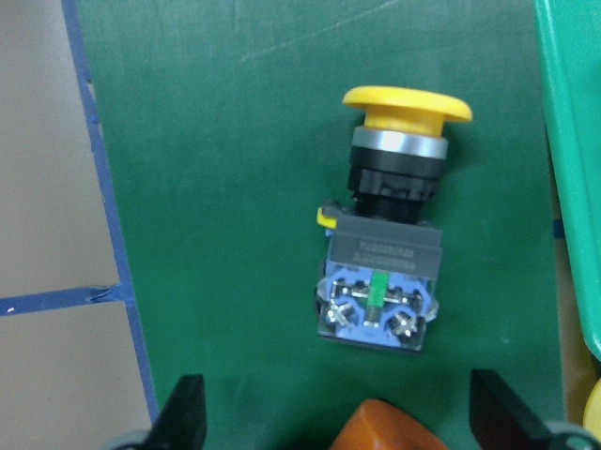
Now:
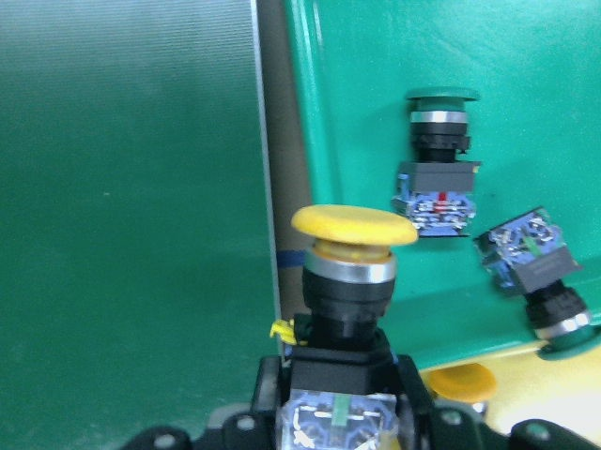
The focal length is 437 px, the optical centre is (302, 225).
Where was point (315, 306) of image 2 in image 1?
moved
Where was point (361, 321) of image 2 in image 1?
moved
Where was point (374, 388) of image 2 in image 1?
moved
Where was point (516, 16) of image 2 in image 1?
out of view
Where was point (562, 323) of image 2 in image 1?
out of view
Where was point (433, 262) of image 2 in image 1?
out of view
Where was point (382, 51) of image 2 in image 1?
out of view
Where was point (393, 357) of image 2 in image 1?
on the gripper
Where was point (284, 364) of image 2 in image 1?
on the gripper
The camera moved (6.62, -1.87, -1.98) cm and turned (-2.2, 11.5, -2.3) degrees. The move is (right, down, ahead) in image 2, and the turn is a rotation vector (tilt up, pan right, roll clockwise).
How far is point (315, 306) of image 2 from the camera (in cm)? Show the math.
Same point in image 1: it moved, so can't triangulate
Depth by eye ~ 14.3 cm
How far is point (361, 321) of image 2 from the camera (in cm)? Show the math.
Same point in image 1: it moved, so can't triangulate
Depth by eye ~ 14.0 cm
